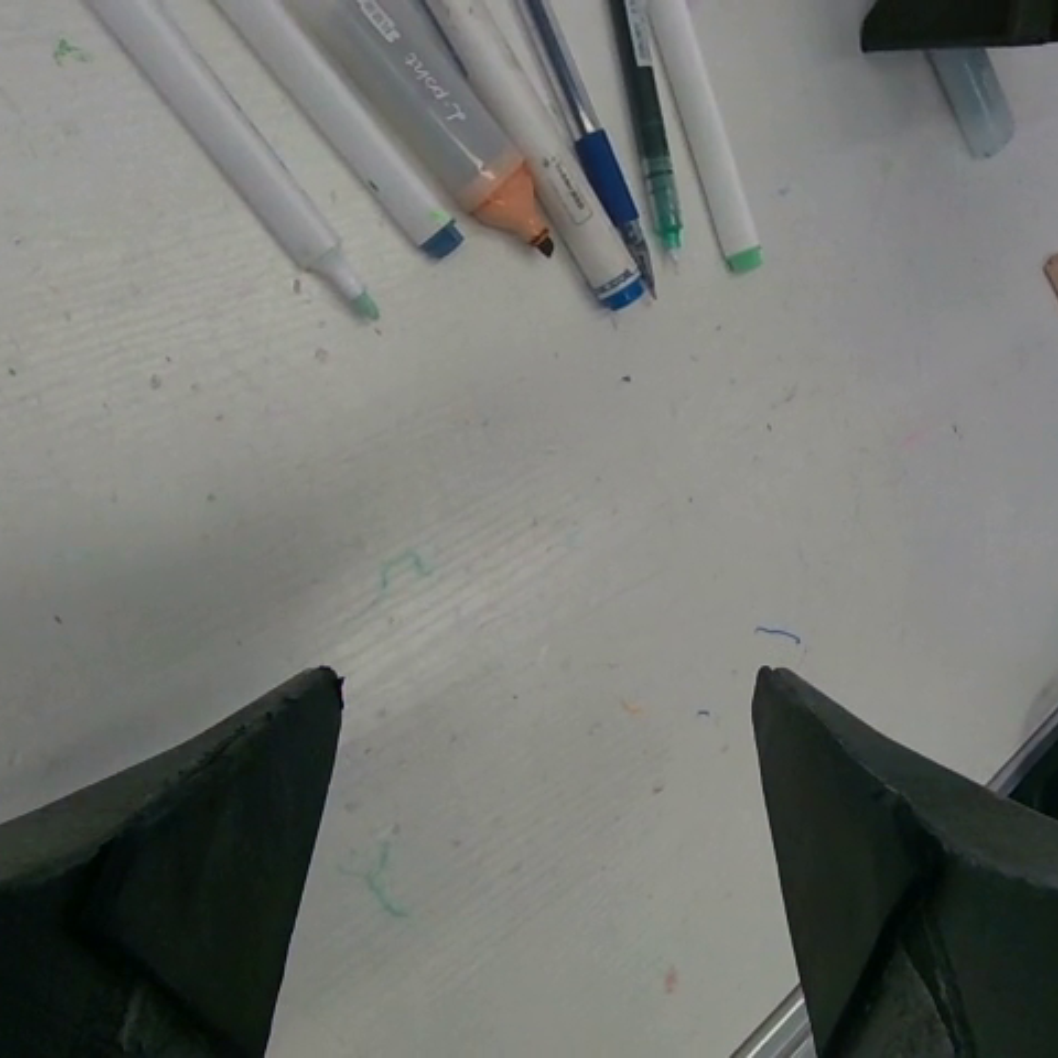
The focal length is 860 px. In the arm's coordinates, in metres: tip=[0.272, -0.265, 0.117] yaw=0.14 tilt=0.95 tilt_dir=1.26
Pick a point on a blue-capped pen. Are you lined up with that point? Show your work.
Blue-capped pen: at (600, 166)
Spot straight below the gripper: (364, 616)
Error right in the picture ≈ 0.071 m
Error up in the picture ≈ 0.137 m
Picture right, in the arm's axes = (cos(yaw), sin(yaw)) = (cos(0.14), sin(0.14)) = (0.990, 0.140)
Picture up, in the arm's axes = (-sin(yaw), cos(yaw)) = (-0.140, 0.990)
Move = error right × picture right + error up × picture up = 0.071 × (0.990, 0.140) + 0.137 × (-0.140, 0.990) = (0.051, 0.146) m
Target = tip + move = (0.272, -0.265) + (0.051, 0.146) = (0.323, -0.119) m
Distance to move = √(0.051² + 0.146²) = 0.155 m
Lined up (within 0.02 m)? 0.155 ≥ 0.02, so no
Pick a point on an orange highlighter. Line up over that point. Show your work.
Orange highlighter: at (380, 42)
Spot straight below the gripper: (364, 616)
Error right in the picture ≈ -0.001 m
Error up in the picture ≈ 0.152 m
Picture right, in the arm's axes = (cos(yaw), sin(yaw)) = (cos(0.14), sin(0.14)) = (0.990, 0.140)
Picture up, in the arm's axes = (-sin(yaw), cos(yaw)) = (-0.140, 0.990)
Move = error right × picture right + error up × picture up = -0.001 × (0.990, 0.140) + 0.152 × (-0.140, 0.990) = (-0.022, 0.150) m
Target = tip + move = (0.272, -0.265) + (-0.022, 0.150) = (0.250, -0.115) m
Distance to move = √((-0.022)² + 0.150²) = 0.152 m
Lined up before moving (within 0.02 m)? 0.152 ≥ 0.02, so no
